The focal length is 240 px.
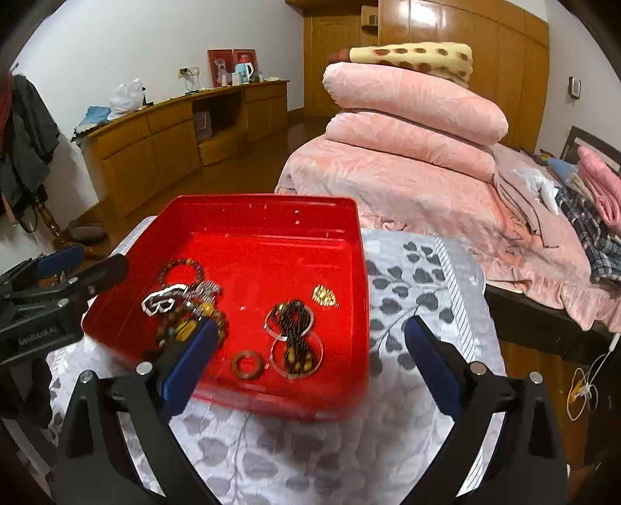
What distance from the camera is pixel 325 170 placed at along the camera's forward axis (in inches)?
25.78

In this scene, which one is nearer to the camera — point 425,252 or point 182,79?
point 425,252

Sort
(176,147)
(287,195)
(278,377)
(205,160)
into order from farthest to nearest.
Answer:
(205,160), (176,147), (287,195), (278,377)

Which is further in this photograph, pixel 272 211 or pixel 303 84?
pixel 303 84

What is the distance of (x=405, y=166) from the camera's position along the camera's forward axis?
2.238 ft

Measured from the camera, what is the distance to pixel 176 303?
22.5 cm

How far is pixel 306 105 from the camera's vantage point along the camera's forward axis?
338.8 centimetres

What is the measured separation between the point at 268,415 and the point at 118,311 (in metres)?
0.19

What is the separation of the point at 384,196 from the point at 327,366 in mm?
522

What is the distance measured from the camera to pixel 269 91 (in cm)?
200.8

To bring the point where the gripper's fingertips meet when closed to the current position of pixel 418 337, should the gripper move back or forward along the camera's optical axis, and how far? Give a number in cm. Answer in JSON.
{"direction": "back", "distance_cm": 3.2}

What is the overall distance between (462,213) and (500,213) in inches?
5.73

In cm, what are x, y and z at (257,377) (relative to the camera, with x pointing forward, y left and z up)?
(18.5, 4.7, -10.7)

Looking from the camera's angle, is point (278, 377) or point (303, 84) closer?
point (278, 377)

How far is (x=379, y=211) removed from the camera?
0.65 meters

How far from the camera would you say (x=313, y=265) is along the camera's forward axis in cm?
28.8

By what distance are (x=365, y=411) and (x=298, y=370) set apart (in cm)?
6.8

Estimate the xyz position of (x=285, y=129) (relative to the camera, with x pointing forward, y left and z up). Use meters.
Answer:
(2.598, 0.320, 1.519)

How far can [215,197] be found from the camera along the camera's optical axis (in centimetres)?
28.8

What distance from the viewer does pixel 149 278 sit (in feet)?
0.80

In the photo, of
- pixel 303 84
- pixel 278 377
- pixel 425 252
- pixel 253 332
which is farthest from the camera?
pixel 303 84

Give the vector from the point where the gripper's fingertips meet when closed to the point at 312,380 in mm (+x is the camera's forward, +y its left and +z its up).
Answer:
(55, 1, -72)

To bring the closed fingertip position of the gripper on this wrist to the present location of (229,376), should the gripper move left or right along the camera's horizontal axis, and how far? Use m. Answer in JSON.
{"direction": "left", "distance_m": 0.075}

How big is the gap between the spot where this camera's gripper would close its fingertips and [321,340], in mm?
96

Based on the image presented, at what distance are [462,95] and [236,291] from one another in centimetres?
82.0

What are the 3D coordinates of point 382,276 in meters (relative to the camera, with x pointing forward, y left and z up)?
(0.274, -0.084, -0.026)

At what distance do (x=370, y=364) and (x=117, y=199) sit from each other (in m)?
1.60
